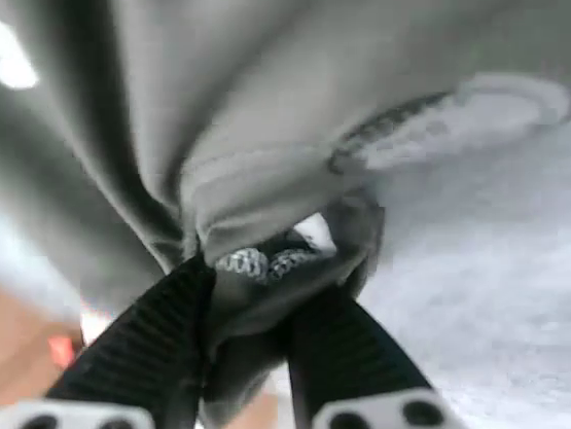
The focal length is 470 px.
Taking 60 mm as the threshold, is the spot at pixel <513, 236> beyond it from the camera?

yes

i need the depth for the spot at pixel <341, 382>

~88 mm

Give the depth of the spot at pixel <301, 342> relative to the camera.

~100 mm

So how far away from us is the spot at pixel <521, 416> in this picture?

~242 mm

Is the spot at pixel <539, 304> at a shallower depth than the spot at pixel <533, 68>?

no

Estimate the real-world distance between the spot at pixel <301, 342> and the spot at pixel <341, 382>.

~14 mm

